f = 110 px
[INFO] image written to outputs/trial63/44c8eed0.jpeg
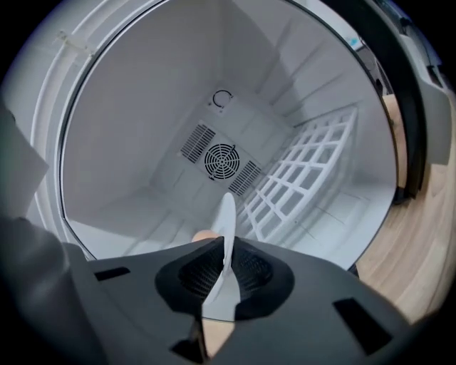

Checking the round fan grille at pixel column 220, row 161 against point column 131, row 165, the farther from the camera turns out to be the round fan grille at pixel column 220, row 161.
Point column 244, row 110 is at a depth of 221 mm.
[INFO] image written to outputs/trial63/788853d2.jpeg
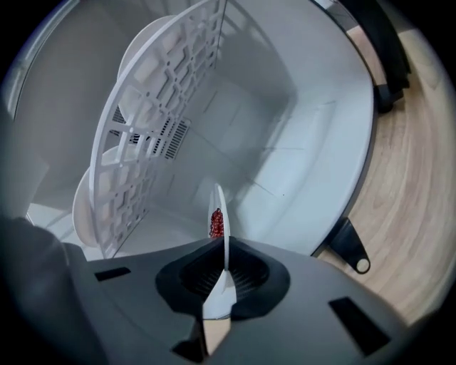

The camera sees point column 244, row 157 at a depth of 236 mm.
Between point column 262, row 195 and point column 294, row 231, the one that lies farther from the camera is point column 262, row 195.
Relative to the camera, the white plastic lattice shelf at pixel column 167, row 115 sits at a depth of 126 mm.
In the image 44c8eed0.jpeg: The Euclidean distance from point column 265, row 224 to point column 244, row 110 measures 243 mm.
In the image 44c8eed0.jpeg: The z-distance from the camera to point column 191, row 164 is 249 mm.
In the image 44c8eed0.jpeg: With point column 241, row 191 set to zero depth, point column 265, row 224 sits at -150 mm.
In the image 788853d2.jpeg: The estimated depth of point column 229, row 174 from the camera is 244 mm.
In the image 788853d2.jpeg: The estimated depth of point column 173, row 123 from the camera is 155 mm.
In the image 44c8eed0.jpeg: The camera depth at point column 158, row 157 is 233 mm.
